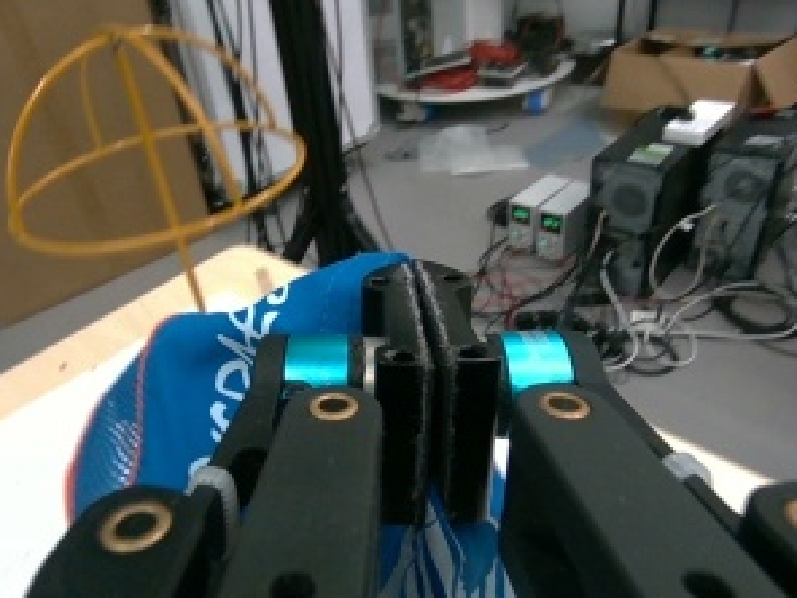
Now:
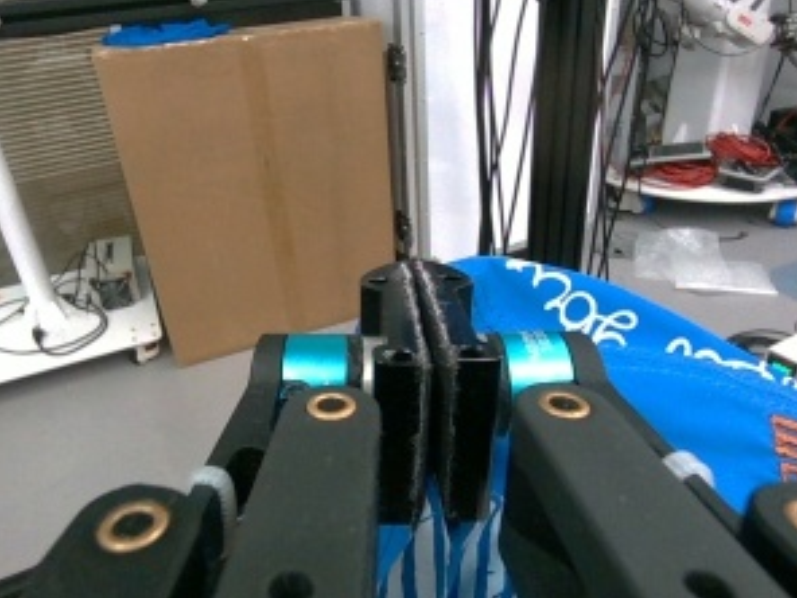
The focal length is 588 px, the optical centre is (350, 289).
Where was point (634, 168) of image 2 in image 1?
[410, 81]
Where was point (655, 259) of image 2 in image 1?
[436, 156]
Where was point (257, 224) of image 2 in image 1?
[51, 171]
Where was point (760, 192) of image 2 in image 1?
[512, 87]
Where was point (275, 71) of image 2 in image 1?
[33, 12]
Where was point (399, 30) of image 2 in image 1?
out of view
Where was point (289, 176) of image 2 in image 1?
[73, 118]
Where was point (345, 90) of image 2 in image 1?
[112, 26]
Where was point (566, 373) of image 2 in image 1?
on the gripper
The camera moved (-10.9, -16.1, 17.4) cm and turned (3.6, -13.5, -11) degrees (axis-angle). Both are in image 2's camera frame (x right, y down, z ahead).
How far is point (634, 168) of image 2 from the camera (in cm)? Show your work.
Match in image 1: (410, 81)
Lens distortion: small
With the camera's turn undone = (410, 81) rotated by (-3.6, 13.5, 11) degrees = (590, 140)
Parallax in x = 590 - 634 = -44 px
Pixels from centre = 590 - 350 = 240 px
Depth = (focal length × move right - pixels from centre × move ahead) / parallax = (588 × (-10.9) - 240 × 17.4) / (-44) = (-6409.2 - 4176) / (-44) = -10585.2 / (-44) = 240.6 cm
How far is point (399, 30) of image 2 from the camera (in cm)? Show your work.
Match in image 1: out of view, so can't triangulate
Depth by eye ≈ 157.4 cm
